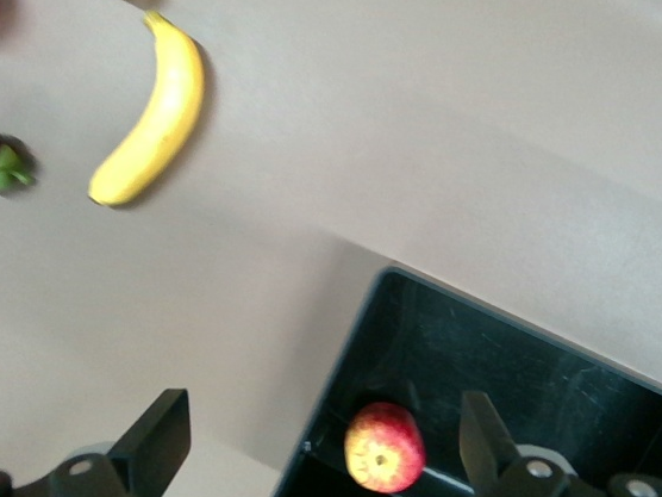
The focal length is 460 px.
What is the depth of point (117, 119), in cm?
46.4
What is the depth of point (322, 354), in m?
0.464
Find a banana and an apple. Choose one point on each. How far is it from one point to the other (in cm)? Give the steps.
Banana: pixel (166, 123), depth ≈ 42.1 cm
Apple: pixel (386, 457), depth ≈ 39.6 cm
Difference in the image plane ≈ 35.6 cm
Depth difference = 42.1 - 39.6 = 2.5 cm
Straight-line distance = sqrt(difference in the image plane^2 + depth difference^2) = sqrt(35.6^2 + 2.5^2) = 35.7 cm
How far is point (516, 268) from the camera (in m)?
0.435
